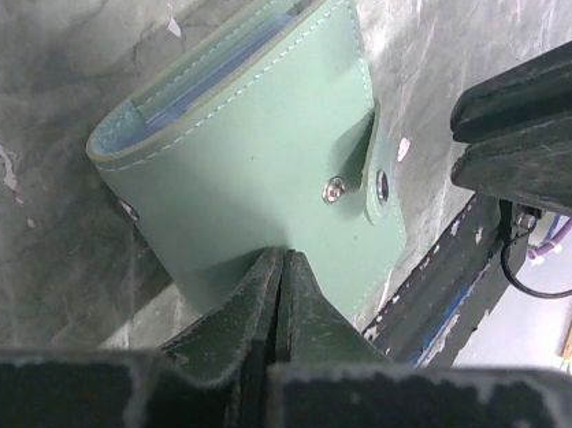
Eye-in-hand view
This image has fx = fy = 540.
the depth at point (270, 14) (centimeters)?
14.1
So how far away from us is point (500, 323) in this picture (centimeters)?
42.5
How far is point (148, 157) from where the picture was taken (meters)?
0.110
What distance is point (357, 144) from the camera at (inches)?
6.2
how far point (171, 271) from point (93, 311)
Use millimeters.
21
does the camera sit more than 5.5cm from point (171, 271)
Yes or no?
yes
